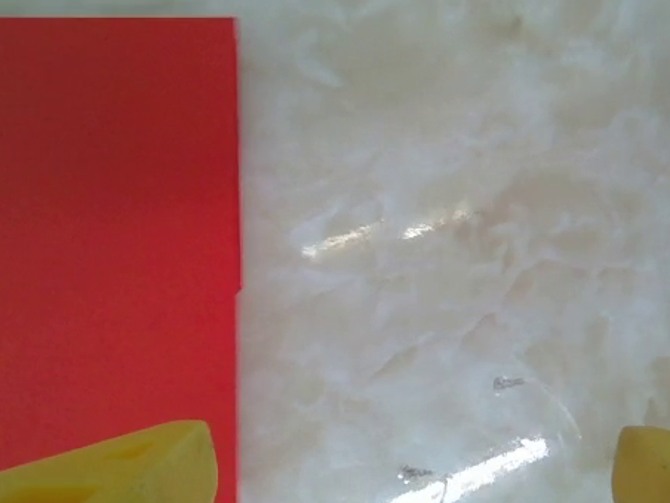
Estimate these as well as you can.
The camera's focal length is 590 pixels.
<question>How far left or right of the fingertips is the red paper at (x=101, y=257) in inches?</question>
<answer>4.5 left</answer>
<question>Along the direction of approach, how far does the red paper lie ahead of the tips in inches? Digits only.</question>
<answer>4.6</answer>
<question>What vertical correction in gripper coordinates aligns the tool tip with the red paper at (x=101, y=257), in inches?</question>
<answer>1.1 down</answer>
